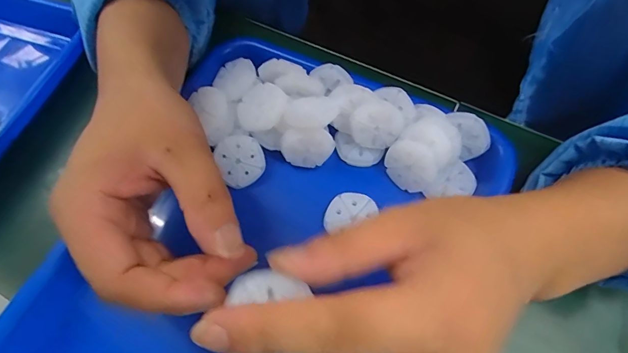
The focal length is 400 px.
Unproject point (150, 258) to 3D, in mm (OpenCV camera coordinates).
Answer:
(-79, 40, 192)

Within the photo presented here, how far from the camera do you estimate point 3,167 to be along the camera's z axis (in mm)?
311

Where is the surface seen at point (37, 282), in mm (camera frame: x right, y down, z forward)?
(-171, 66, 244)

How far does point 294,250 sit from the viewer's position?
0.547 feet

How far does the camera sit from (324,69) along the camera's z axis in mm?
305

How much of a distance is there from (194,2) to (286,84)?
9.0 cm

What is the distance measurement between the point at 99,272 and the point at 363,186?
18.9 cm

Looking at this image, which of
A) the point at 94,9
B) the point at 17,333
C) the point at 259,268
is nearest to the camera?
the point at 259,268

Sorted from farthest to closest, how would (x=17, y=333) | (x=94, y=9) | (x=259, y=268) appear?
(x=94, y=9), (x=17, y=333), (x=259, y=268)

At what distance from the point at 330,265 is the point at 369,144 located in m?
0.150

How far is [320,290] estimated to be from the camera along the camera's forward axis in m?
0.164

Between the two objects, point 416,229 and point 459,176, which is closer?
point 416,229

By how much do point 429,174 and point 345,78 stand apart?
0.096 meters

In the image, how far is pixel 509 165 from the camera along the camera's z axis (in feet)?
0.904

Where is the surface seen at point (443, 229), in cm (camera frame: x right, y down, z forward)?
(5.8, 2.4, 18.0)

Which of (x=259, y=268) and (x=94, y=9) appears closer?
(x=259, y=268)

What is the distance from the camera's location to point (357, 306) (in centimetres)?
13.8

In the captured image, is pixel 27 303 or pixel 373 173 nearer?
pixel 27 303

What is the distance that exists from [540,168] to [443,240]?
14.7cm

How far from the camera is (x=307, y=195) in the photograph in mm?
303

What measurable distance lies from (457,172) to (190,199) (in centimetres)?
19.8

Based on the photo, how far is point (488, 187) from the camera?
282mm

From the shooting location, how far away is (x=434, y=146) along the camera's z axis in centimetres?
26.9
